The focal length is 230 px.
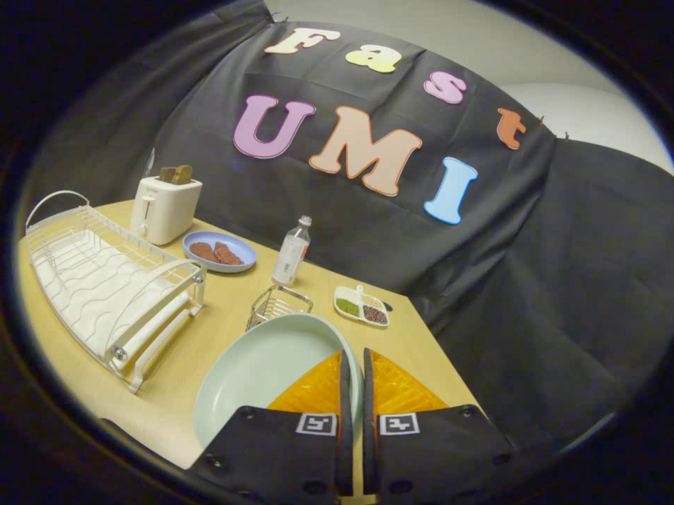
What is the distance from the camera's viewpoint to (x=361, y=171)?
2.604ft

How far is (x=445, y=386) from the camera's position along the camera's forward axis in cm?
36.4

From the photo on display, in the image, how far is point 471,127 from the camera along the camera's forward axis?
75.5 cm

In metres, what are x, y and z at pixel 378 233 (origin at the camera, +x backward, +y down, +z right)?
(-0.857, -0.081, 0.157)

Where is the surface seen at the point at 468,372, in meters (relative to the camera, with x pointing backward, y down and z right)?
(-0.819, 0.655, 0.613)

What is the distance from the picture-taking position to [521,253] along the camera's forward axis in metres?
0.853

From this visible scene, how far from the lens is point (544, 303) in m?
0.667

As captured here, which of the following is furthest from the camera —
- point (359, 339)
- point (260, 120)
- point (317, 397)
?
point (260, 120)

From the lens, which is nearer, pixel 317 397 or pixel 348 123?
pixel 317 397

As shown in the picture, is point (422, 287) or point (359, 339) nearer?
point (359, 339)

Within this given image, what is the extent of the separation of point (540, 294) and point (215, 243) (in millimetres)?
1266

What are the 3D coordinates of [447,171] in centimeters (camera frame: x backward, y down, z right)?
(-80.1, -38.4, 43.7)

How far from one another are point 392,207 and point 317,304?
1.673ft

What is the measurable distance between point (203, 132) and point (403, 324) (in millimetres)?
1107

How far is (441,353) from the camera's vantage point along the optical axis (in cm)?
50.2

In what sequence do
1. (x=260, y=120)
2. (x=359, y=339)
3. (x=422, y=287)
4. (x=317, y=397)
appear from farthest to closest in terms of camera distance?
(x=422, y=287), (x=260, y=120), (x=359, y=339), (x=317, y=397)

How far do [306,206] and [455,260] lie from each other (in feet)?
2.181

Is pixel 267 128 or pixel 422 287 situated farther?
pixel 422 287

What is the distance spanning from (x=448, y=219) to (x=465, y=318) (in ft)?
1.891

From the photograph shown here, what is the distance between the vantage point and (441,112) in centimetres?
73.6

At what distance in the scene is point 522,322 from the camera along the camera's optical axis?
719 millimetres

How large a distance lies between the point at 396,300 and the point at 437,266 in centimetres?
28.2

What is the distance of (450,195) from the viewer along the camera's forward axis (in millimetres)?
827
